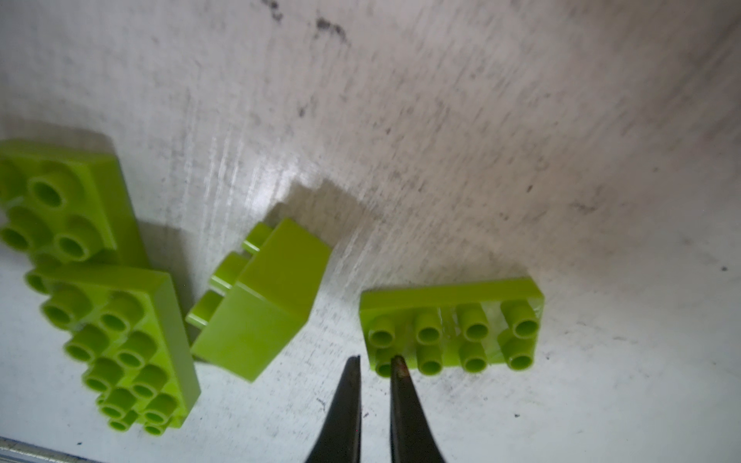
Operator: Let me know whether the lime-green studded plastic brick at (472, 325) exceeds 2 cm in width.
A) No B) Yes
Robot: B
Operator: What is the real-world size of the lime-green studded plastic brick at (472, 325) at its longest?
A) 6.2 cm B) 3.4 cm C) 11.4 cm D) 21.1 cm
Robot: A
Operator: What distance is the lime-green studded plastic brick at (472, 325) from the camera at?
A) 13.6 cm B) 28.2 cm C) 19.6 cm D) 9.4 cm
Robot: D
